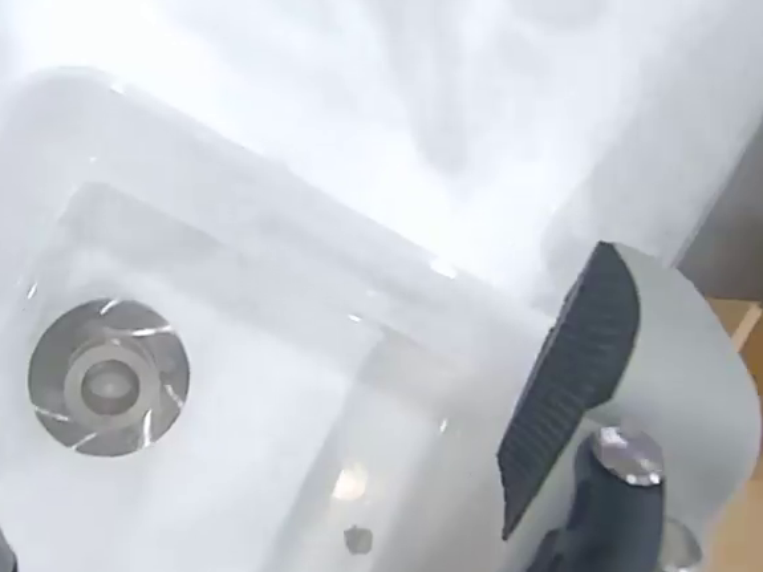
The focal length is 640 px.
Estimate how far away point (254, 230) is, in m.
0.24
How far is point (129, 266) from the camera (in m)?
0.23
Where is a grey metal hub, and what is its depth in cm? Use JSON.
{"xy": [109, 369], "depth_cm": 21.6}
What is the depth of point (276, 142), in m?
0.24
